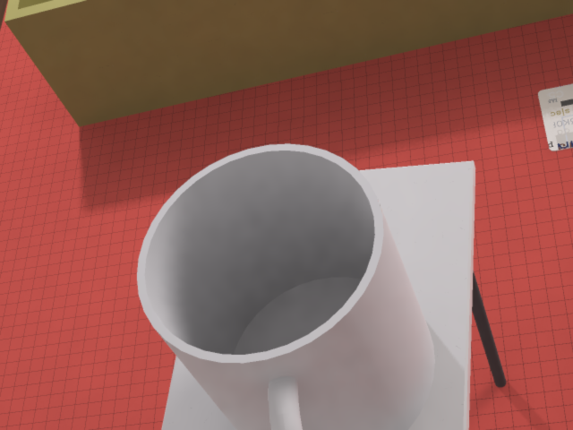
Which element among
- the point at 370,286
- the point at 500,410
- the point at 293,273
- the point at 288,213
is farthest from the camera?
the point at 500,410

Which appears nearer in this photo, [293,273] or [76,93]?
[293,273]

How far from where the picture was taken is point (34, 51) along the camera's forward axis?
2.552ft

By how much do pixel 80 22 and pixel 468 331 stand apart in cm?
43.7

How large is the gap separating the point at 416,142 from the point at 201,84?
0.180m

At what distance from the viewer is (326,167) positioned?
0.383 m

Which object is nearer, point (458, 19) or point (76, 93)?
point (458, 19)

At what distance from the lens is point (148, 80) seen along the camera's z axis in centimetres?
80.5

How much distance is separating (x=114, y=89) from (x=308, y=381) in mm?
505

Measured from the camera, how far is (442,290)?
441 millimetres

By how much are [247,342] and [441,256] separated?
9.1 centimetres

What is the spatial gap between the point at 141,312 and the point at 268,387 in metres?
0.381

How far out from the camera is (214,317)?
43.0cm

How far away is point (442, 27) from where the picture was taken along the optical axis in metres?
0.768

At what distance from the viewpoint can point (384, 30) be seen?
2.524 feet

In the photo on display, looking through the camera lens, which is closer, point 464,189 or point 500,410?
point 464,189

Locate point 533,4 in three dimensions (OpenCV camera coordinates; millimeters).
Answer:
(176, -150, 751)

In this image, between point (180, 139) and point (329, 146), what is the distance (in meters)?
0.122

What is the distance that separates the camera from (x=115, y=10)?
29.42 inches

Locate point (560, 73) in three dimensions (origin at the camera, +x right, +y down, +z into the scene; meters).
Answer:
(0.190, -0.098, 0.732)

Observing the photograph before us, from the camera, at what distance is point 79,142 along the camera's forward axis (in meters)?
0.836

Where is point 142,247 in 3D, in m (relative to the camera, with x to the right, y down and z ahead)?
(-0.052, 0.012, 0.379)

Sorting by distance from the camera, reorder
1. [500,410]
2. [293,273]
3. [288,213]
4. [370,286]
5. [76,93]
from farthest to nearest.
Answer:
[76,93] > [500,410] > [293,273] > [288,213] > [370,286]
